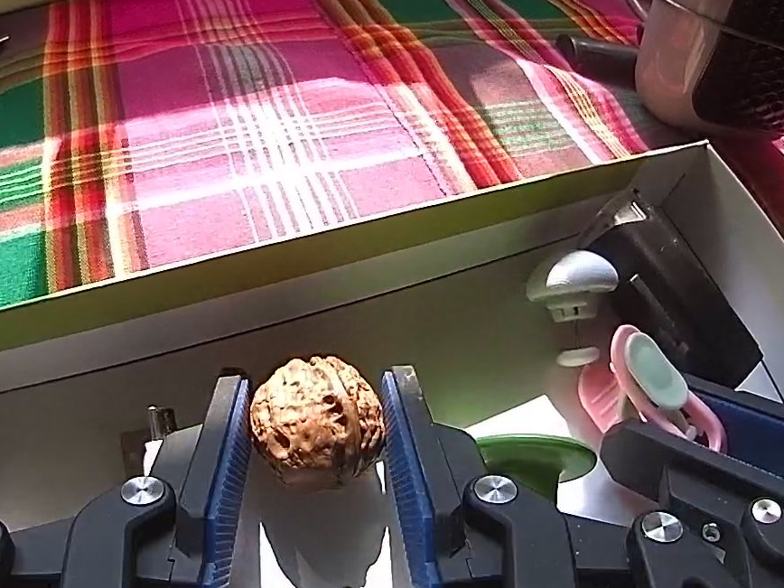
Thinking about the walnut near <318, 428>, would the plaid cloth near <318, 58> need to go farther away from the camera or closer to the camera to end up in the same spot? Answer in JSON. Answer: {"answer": "closer"}
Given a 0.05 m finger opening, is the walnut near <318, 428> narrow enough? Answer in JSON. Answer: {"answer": true}
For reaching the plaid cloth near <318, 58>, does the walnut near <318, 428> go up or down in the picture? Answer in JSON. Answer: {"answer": "up"}
